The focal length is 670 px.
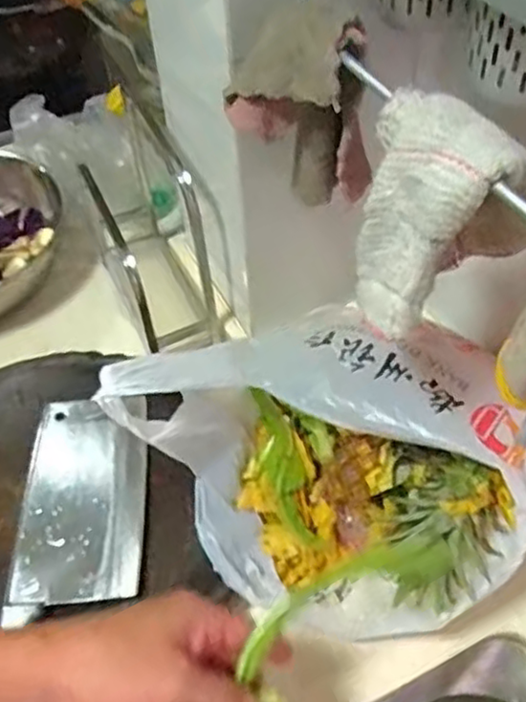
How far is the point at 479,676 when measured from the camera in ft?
1.798

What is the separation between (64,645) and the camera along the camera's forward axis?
1.176ft

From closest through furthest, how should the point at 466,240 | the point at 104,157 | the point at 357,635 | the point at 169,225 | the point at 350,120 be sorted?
the point at 466,240, the point at 350,120, the point at 357,635, the point at 104,157, the point at 169,225

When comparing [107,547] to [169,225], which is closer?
[107,547]

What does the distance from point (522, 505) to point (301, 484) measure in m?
0.183

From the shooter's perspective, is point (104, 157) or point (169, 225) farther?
point (169, 225)

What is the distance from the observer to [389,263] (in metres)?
0.376

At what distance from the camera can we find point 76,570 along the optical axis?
0.559 m

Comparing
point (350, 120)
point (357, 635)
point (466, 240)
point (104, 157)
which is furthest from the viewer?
point (104, 157)

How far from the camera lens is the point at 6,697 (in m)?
0.342

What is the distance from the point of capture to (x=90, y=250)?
35.85 inches

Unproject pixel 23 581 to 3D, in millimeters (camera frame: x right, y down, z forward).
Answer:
(-198, 190, 554)

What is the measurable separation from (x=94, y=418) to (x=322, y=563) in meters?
0.261

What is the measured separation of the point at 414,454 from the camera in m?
0.564

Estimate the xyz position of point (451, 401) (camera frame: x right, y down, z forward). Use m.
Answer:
(0.140, 0.037, 0.494)

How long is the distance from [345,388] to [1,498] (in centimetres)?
34.3

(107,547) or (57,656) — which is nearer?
(57,656)

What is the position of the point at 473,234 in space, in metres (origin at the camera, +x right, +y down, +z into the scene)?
(0.125, -0.069, 0.393)

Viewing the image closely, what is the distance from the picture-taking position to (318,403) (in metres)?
0.502

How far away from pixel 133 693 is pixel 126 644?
0.025 metres

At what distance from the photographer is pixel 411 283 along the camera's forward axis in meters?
0.356

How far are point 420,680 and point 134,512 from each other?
0.907ft

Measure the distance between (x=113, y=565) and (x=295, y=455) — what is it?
179mm
